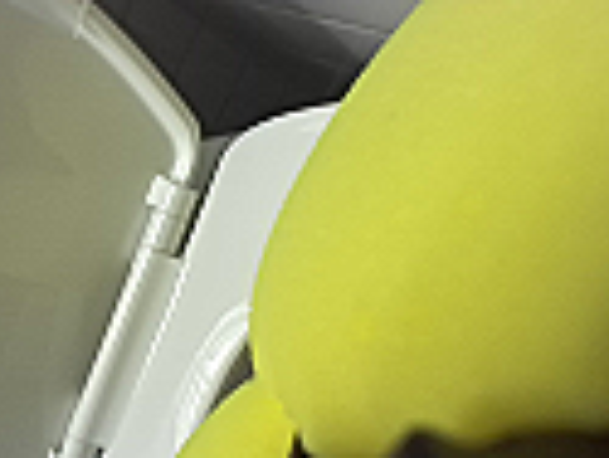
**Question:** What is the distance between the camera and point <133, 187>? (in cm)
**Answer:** 26.7 cm

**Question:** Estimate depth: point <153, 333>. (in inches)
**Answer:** 10.7 in

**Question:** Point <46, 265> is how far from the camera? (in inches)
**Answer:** 9.9 in

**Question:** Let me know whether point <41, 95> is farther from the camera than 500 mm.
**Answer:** no

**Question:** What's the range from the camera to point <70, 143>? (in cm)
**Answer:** 24.3 cm

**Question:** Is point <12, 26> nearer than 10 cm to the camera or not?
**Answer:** no

